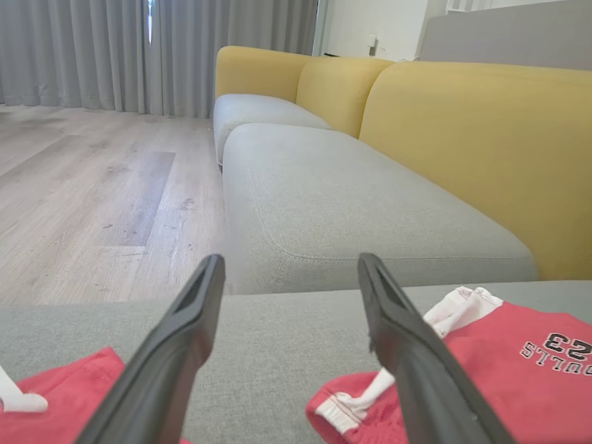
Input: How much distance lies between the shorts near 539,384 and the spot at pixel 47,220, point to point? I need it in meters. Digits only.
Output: 1.41
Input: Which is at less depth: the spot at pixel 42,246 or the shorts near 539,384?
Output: shorts near 539,384
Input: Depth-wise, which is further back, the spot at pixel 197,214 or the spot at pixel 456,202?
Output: spot at pixel 197,214
